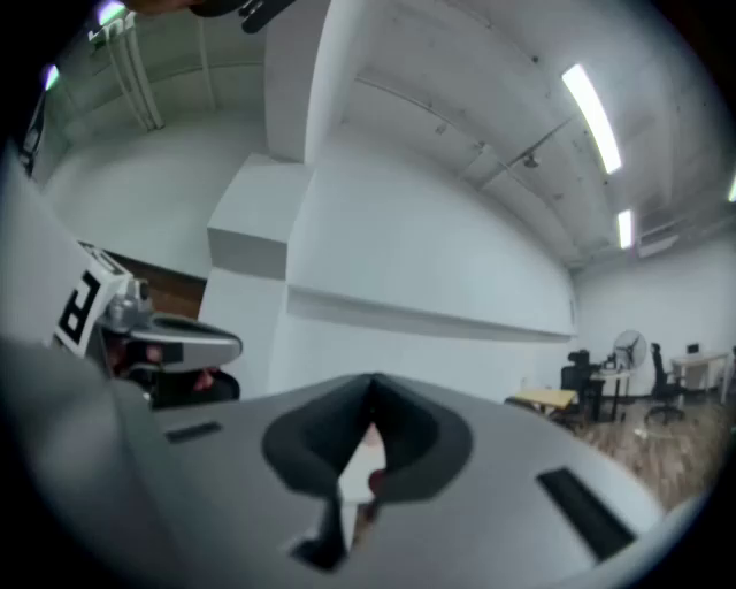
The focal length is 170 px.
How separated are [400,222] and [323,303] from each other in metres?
0.749

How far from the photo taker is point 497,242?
60.79 inches

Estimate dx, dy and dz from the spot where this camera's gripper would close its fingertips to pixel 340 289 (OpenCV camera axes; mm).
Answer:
(-153, -62, 805)

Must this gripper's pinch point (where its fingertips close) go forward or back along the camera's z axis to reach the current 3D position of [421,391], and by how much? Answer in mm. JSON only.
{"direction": "back", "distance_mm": 32}

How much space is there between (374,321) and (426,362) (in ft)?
1.639

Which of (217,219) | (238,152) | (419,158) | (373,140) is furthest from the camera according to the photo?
(419,158)

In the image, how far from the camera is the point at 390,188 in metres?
1.204

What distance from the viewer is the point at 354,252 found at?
0.986 meters

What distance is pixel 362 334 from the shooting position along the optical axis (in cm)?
107.1

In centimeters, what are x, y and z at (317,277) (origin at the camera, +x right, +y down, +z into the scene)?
(-27.8, -6.9, 88.4)

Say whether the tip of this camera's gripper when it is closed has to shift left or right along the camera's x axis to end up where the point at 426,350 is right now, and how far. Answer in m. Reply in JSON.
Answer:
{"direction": "right", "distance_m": 0.407}

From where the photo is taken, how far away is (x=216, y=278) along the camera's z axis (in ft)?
2.259

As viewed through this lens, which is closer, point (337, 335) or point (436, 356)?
point (337, 335)

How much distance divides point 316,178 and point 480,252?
1.451m

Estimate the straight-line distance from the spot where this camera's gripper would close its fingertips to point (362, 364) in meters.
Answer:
1.008

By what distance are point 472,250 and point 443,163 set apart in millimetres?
1042

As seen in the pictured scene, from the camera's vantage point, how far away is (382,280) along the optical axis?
3.294 ft

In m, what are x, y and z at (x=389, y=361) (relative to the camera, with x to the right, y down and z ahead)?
(0.119, 0.465, 1.087)

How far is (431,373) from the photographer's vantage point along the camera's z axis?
1.170 m

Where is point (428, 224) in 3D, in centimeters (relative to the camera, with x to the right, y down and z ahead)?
(43.5, -50.3, 123.6)

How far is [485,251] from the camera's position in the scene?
1.426 m

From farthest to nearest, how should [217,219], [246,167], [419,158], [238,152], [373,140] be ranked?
[419,158]
[373,140]
[238,152]
[246,167]
[217,219]

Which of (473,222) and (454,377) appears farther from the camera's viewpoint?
(473,222)

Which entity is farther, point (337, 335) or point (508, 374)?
point (508, 374)

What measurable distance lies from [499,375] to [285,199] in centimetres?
223.7

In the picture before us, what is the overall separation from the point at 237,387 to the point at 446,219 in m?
1.732

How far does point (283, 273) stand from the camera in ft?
2.533
